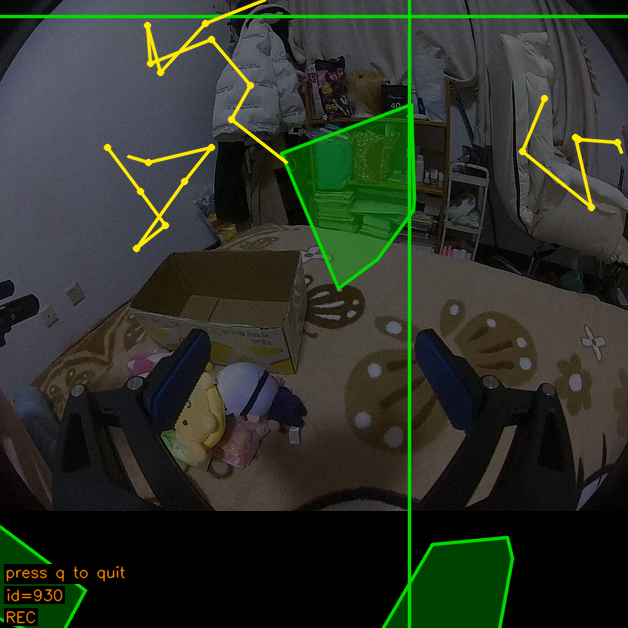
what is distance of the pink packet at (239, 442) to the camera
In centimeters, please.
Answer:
~19.8 cm
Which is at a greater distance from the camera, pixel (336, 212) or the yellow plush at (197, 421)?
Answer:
Pixel (336, 212)
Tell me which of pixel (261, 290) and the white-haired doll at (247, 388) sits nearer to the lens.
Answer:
The white-haired doll at (247, 388)
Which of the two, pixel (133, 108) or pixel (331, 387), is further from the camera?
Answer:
Pixel (133, 108)
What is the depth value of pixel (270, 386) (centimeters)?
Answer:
~23.8 cm
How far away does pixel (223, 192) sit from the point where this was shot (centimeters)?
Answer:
~115.5 cm
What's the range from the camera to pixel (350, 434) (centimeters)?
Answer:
~22.7 cm
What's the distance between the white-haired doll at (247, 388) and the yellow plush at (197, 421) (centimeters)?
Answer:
~6.6 cm
